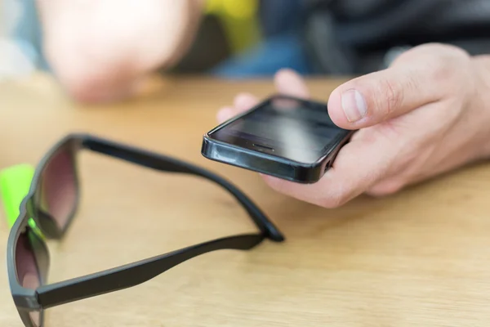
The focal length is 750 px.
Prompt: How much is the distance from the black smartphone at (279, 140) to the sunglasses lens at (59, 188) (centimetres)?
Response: 13.9

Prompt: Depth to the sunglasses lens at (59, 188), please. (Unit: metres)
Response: 0.431

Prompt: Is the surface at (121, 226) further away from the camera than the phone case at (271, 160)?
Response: yes

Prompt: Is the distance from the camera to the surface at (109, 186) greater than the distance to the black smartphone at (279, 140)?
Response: yes

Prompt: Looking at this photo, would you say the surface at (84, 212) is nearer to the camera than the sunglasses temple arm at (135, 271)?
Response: no

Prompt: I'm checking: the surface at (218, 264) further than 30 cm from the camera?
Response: yes

